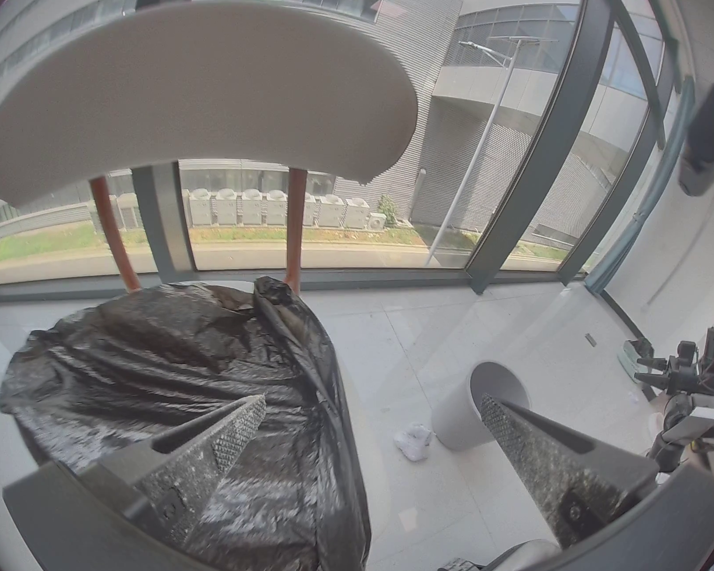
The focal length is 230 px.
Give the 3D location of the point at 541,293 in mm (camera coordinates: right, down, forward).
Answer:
(1460, 61, 1501)

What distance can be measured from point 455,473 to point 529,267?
1634mm

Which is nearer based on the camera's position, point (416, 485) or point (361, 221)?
point (416, 485)

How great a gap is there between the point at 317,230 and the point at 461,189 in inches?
25.10

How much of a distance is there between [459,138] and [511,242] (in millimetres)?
581

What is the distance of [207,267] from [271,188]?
377 millimetres

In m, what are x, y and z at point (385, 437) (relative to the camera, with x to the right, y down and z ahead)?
(0.080, 0.449, 0.600)

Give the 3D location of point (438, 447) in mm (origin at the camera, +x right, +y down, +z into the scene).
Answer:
(252, 506, 598)

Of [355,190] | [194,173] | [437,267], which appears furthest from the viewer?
[437,267]

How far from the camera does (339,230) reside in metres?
0.86

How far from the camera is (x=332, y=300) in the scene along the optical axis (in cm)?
97.5

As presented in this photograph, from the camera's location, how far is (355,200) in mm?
806

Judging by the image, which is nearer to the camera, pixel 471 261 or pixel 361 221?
pixel 361 221

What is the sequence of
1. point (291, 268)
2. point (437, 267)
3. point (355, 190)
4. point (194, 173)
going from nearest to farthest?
1. point (291, 268)
2. point (194, 173)
3. point (355, 190)
4. point (437, 267)

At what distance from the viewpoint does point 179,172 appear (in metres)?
0.53

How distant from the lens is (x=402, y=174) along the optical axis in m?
0.79

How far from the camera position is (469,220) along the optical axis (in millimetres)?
1023

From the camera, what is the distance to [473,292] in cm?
127.1

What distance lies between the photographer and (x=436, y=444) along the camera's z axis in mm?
604

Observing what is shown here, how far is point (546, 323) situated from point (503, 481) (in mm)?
1117

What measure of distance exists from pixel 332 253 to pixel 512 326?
3.448ft

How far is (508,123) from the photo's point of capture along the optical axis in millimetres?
669

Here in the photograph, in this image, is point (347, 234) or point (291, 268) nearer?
point (291, 268)
